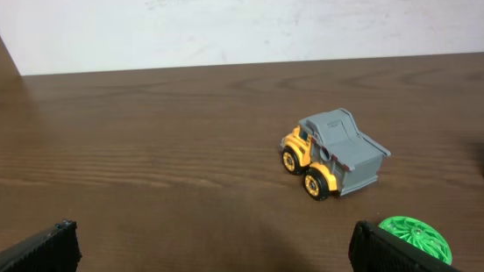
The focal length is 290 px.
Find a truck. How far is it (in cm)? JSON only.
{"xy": [331, 153], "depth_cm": 26.6}
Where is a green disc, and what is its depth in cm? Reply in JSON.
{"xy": [411, 230], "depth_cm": 23.1}
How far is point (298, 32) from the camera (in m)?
0.549
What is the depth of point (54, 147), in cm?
42.4
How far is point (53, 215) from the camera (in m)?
0.317
